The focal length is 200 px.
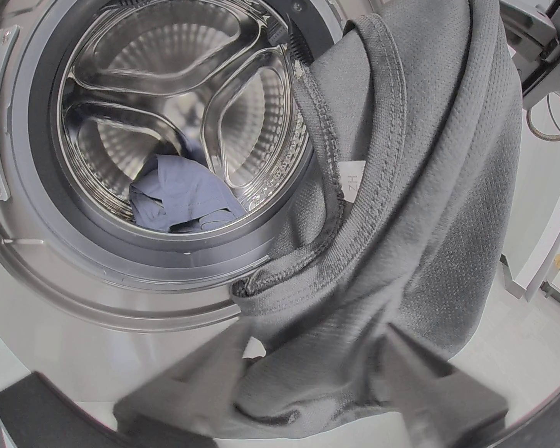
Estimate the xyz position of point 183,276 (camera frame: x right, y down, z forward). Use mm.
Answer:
(-100, 54, 198)

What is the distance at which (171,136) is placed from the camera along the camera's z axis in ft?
1.169

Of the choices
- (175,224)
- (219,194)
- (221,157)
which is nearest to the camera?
(175,224)

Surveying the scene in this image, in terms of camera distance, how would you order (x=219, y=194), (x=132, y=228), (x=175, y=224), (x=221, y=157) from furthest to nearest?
(x=221, y=157), (x=219, y=194), (x=175, y=224), (x=132, y=228)

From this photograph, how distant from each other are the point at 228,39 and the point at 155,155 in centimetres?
28.0

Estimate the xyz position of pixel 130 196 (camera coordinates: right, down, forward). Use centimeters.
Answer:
(-28.3, -4.8, 33.3)

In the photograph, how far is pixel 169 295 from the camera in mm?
201

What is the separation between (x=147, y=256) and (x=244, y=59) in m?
0.416

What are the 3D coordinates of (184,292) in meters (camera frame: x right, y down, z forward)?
(-0.103, 0.073, 0.203)

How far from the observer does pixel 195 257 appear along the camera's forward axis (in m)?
0.229

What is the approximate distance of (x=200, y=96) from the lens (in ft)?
1.115

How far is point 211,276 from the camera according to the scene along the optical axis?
0.212 m

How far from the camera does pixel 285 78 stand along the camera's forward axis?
42.0 centimetres

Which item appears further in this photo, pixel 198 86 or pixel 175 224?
pixel 198 86

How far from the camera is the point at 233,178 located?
1.634 ft

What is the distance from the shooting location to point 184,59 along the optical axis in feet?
0.967

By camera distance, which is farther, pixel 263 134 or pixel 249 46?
pixel 263 134

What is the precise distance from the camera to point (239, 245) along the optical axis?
24.7cm

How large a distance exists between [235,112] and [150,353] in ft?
1.509

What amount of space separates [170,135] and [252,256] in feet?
1.009

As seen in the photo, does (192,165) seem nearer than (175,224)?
No

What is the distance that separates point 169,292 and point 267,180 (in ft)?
1.252

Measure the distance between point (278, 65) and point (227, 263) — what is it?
45.2cm
